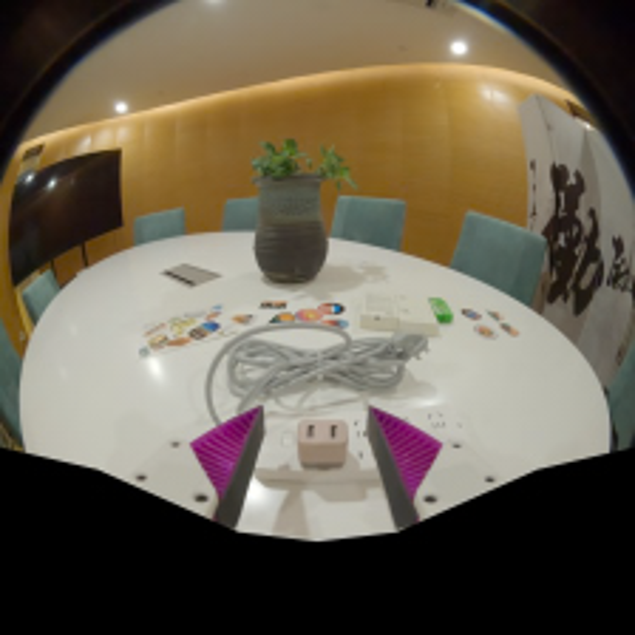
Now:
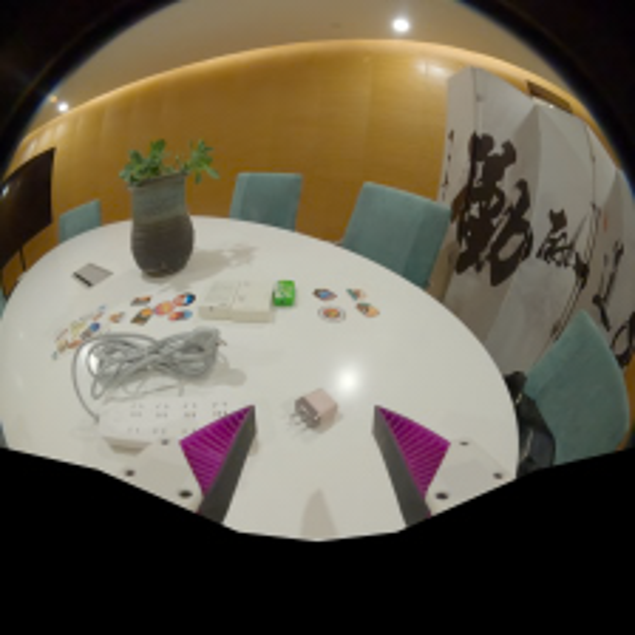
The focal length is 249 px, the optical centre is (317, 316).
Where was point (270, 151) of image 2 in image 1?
[358, 178]
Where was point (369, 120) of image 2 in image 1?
[451, 149]
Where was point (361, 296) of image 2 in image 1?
[500, 318]
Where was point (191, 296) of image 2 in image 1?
[338, 305]
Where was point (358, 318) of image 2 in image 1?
[506, 338]
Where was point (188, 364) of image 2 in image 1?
[373, 374]
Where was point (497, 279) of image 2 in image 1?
[579, 308]
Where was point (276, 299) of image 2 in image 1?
[437, 314]
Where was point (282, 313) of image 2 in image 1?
[443, 328]
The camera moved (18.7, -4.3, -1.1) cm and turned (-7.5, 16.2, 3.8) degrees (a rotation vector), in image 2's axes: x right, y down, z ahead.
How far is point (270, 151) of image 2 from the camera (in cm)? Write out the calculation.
Same point in image 1: (358, 178)
Lens distortion: too large to triangulate
Depth: about 222.9 cm
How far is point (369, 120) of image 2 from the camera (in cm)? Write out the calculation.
Same point in image 1: (451, 149)
Lens distortion: too large to triangulate
Depth: about 172.3 cm
